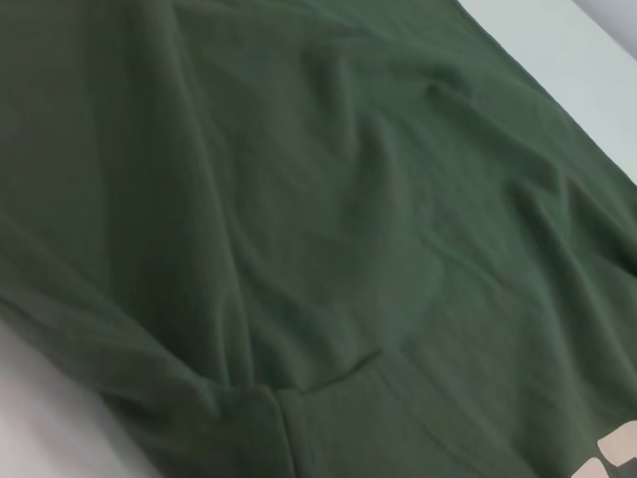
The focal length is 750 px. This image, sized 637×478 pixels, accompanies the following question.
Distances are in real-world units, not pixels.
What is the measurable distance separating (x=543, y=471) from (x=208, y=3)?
0.276 m

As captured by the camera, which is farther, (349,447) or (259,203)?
(259,203)

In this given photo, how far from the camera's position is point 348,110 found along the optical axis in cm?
38.0

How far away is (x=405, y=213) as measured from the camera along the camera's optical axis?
0.336m

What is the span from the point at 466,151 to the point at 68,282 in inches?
10.71

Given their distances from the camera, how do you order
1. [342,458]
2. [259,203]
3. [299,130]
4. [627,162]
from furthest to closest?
[627,162] → [299,130] → [259,203] → [342,458]

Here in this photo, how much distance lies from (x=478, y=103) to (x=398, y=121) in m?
0.090

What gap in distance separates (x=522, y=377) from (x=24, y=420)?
0.617 feet

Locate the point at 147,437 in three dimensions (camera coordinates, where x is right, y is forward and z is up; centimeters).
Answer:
(-4.2, 18.7, -4.9)

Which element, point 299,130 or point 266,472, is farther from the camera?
point 299,130

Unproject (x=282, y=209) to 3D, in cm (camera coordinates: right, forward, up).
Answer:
(-1.4, 29.6, 1.1)

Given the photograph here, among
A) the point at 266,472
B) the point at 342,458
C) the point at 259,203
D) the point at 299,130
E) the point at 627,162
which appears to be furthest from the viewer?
the point at 627,162

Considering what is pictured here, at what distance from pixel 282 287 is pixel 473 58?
0.346 m

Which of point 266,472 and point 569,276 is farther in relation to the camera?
point 569,276

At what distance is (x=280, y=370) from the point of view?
227 mm

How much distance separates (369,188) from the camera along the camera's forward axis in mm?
337

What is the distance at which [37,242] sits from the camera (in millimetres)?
218

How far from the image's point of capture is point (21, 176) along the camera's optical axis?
23.9 cm

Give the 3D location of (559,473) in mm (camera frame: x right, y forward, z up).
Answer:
(85, 266, -82)

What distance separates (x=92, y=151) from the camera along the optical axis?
0.264 metres

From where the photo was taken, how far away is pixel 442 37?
548mm

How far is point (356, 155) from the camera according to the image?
35.7cm

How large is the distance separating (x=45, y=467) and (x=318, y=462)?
0.069 m
